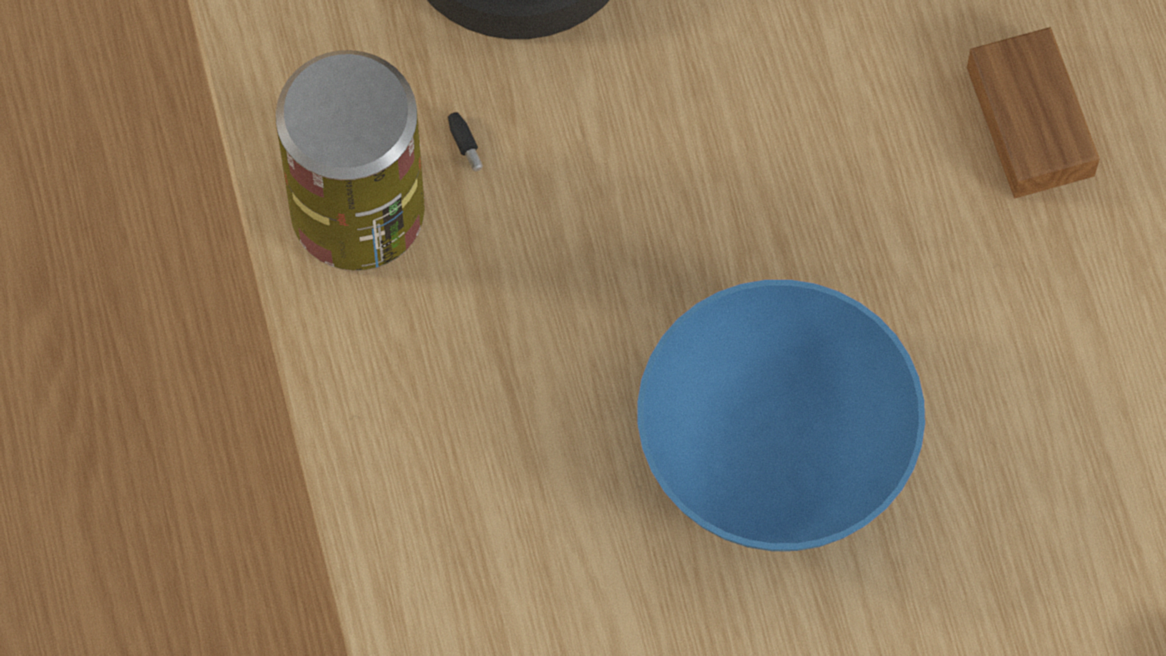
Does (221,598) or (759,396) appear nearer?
(759,396)

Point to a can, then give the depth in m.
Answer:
[351, 159], 2.042 m

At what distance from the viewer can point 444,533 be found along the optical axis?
2105 mm

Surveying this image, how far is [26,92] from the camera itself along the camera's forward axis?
10.490ft

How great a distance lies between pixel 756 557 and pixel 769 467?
0.045 meters

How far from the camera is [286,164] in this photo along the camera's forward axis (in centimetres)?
206.8

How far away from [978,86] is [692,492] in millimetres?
258

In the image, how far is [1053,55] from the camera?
2.169m

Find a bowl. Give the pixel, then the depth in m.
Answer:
[780, 414], 2.123 m

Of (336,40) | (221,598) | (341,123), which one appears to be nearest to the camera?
(341,123)

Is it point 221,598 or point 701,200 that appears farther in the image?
point 221,598

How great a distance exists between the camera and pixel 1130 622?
6.855ft

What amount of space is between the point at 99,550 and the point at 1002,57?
1.092m

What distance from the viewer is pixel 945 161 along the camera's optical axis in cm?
217.5

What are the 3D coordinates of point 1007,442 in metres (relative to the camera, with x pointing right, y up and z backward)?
(0.204, -0.055, -2.122)

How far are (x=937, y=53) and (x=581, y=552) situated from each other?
316mm

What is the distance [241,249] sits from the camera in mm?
3153

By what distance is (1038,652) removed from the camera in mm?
2084

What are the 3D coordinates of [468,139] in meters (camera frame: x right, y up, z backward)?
(-0.056, 0.093, -2.169)
